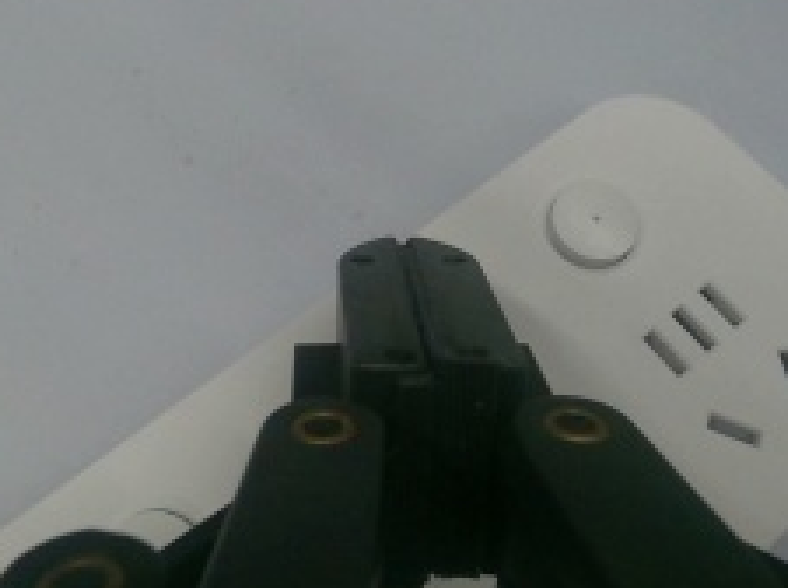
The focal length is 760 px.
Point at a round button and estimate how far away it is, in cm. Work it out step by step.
Pixel: (593, 215)
Edge pixels: (548, 225), (639, 225)
Span in pixels = 639 - 548 = 91 px
Physical span ~ 1.4 cm
Depth = focal length * physical span / span in pixels = 760 * 1.4 / 91 = 11.7 cm
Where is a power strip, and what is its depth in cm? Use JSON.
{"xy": [698, 309], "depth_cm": 11.6}
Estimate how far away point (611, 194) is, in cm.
12.2
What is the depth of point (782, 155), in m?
0.163
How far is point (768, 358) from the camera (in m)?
0.113
